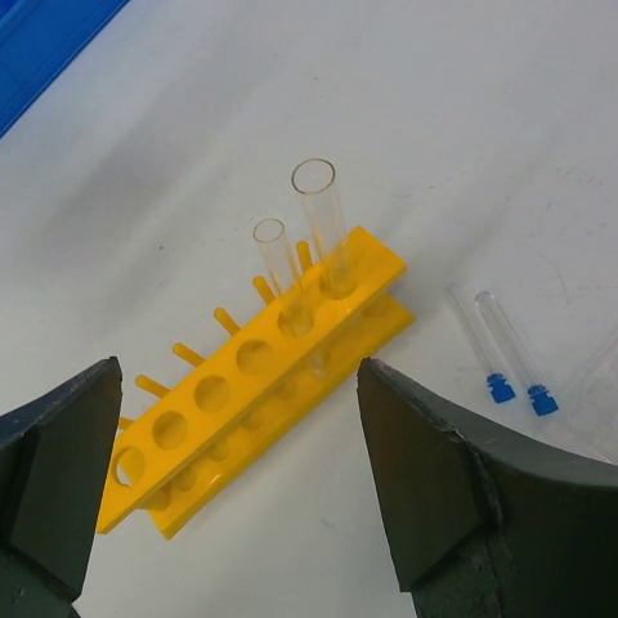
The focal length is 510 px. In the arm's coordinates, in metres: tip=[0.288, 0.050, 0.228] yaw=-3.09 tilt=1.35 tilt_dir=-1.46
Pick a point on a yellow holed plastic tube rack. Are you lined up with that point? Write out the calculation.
Yellow holed plastic tube rack: pixel (209, 425)
Spot straight below the gripper: (334, 472)
Gap right in the image ≈ -0.057 m
Gap up in the image ≈ 0.017 m
Image right, in the arm's axes = (cos(yaw), sin(yaw)) = (cos(-3.09), sin(-3.09)) = (-0.999, -0.052)
Image up, in the arm's axes = (-sin(yaw), cos(yaw)) = (0.052, -0.999)
Move = gap right × image right + gap up × image up = -0.057 × (-0.999, -0.052) + 0.017 × (0.052, -0.999) = (0.058, -0.014) m
Target = tip + move = (0.288, 0.050) + (0.058, -0.014) = (0.346, 0.036) m
Distance to move = √(0.058² + (-0.014)²) = 0.060 m
Lined up (within 0.02 m)? 0.060 ≥ 0.02, so no
